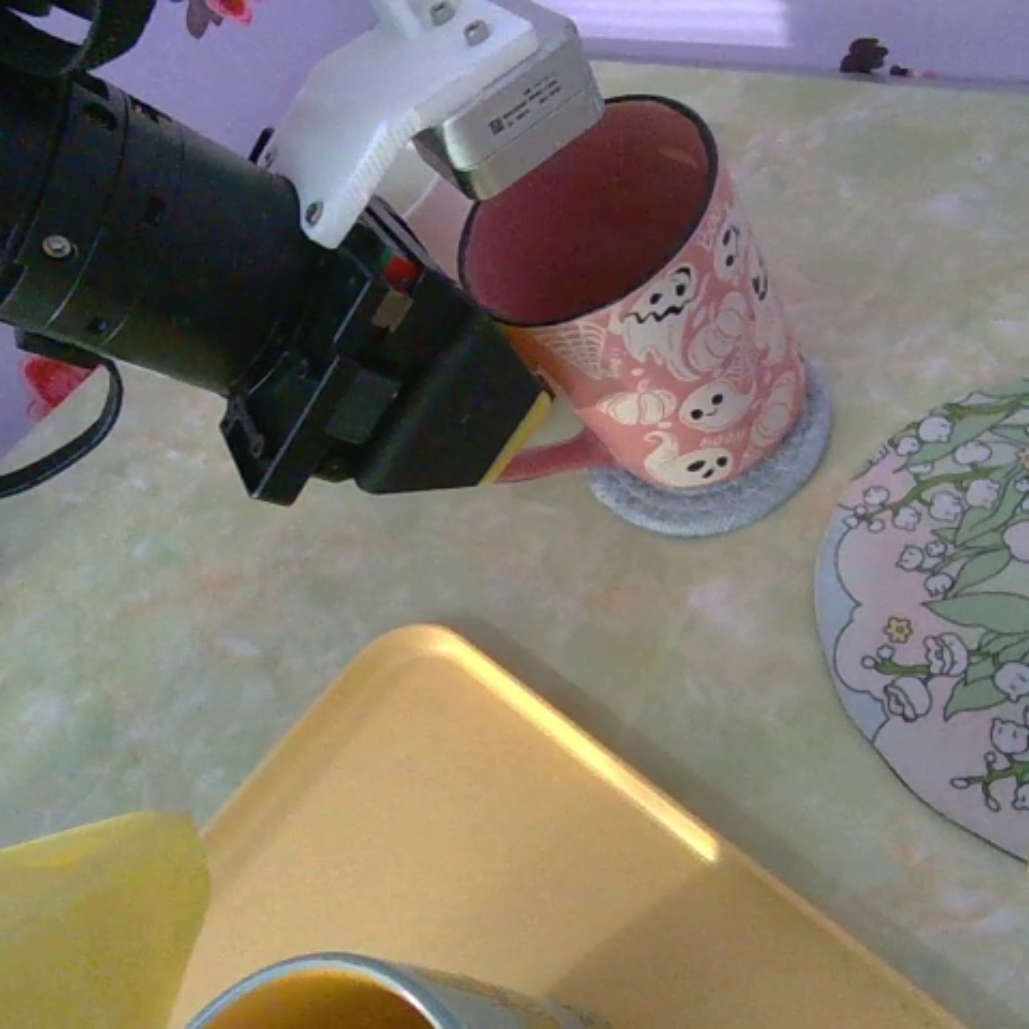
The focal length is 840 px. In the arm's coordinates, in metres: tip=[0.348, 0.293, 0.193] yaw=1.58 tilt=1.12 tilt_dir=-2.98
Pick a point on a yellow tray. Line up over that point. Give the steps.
Yellow tray: pixel (436, 824)
Going straight down, the gripper lands at: (826, 1027)
Offset right in the picture ≈ -0.123 m
Offset up in the picture ≈ 0.068 m
Picture right, in the arm's axes = (cos(yaw), sin(yaw)) = (cos(1.58), sin(1.58)) = (-0.009, 1.000)
Picture up, in the arm's axes = (-sin(yaw), cos(yaw)) = (-1.000, -0.009)
Move = offset right × picture right + offset up × picture up = -0.123 × (-0.009, 1.000) + 0.068 × (-1.000, -0.009) = (-0.067, -0.124) m
Target = tip + move = (0.348, 0.293) + (-0.067, -0.124) = (0.281, 0.169) m
Length of the move = √((-0.067)² + (-0.124)²) = 0.141 m
Lined up before moving (within 0.02 m)? 0.141 ≥ 0.02, so no
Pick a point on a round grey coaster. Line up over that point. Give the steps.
Round grey coaster: pixel (717, 509)
Going straight down, the gripper lands at: (826, 1027)
Offset right in the picture ≈ -0.009 m
Offset up in the picture ≈ 0.172 m
Picture right, in the arm's axes = (cos(yaw), sin(yaw)) = (cos(1.58), sin(1.58)) = (-0.009, 1.000)
Picture up, in the arm's axes = (-sin(yaw), cos(yaw)) = (-1.000, -0.009)
Move = offset right × picture right + offset up × picture up = -0.009 × (-0.009, 1.000) + 0.172 × (-1.000, -0.009) = (-0.172, -0.011) m
Target = tip + move = (0.348, 0.293) + (-0.172, -0.011) = (0.176, 0.282) m
Length of the move = √((-0.172)² + (-0.011)²) = 0.172 m
Lined up before moving (within 0.02 m)? 0.172 ≥ 0.02, so no
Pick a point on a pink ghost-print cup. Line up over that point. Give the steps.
Pink ghost-print cup: pixel (612, 262)
Going straight down, the gripper lands at: (826, 1027)
Offset right in the picture ≈ -0.023 m
Offset up in the picture ≈ 0.228 m
Picture right, in the arm's axes = (cos(yaw), sin(yaw)) = (cos(1.58), sin(1.58)) = (-0.009, 1.000)
Picture up, in the arm's axes = (-sin(yaw), cos(yaw)) = (-1.000, -0.009)
Move = offset right × picture right + offset up × picture up = -0.023 × (-0.009, 1.000) + 0.228 × (-1.000, -0.009) = (-0.228, -0.025) m
Target = tip + move = (0.348, 0.293) + (-0.228, -0.025) = (0.120, 0.268) m
Length of the move = √((-0.228)² + (-0.025)²) = 0.229 m
Lined up before moving (within 0.02 m)? 0.229 ≥ 0.02, so no
